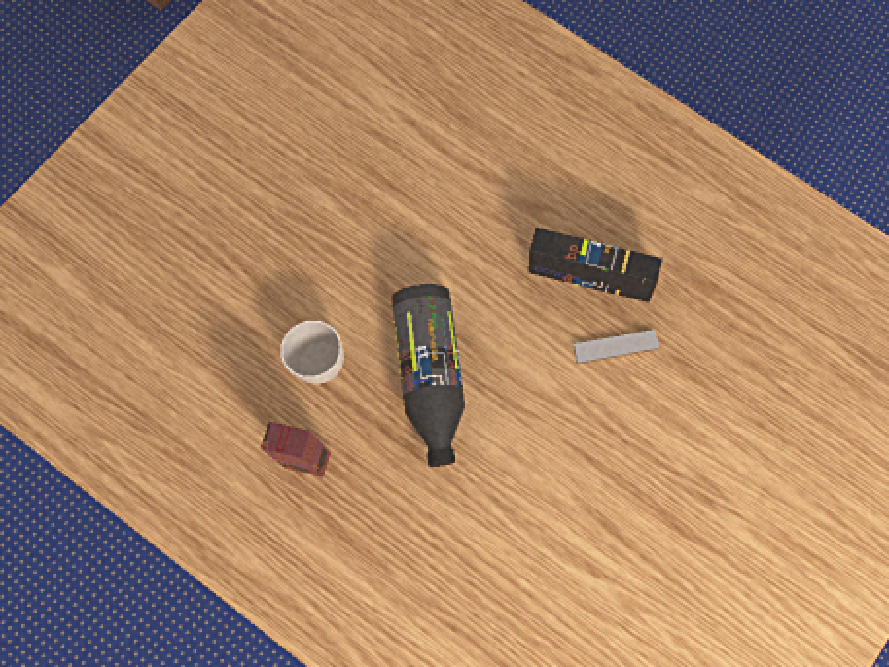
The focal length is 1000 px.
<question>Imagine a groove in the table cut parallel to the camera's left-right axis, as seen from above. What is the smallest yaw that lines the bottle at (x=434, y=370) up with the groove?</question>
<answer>around 83 deg</answer>
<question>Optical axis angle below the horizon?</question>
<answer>around 72 deg</answer>
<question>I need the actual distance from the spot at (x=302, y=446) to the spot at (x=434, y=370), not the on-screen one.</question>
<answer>around 7 in</answer>
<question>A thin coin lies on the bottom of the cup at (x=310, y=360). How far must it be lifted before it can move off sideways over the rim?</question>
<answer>around 2 in</answer>
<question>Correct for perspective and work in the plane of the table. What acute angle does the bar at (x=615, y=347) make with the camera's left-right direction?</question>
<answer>around 10 deg</answer>
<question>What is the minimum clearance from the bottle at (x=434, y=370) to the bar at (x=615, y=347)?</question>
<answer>around 5 in</answer>
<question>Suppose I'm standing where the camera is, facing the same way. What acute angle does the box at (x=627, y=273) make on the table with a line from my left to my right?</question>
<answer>around 16 deg</answer>
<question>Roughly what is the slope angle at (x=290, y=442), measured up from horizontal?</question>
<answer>around 1 deg</answer>
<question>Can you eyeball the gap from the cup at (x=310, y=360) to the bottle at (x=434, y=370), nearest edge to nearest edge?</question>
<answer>around 2 in</answer>
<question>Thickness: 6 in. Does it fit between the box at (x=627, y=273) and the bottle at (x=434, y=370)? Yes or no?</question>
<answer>no</answer>
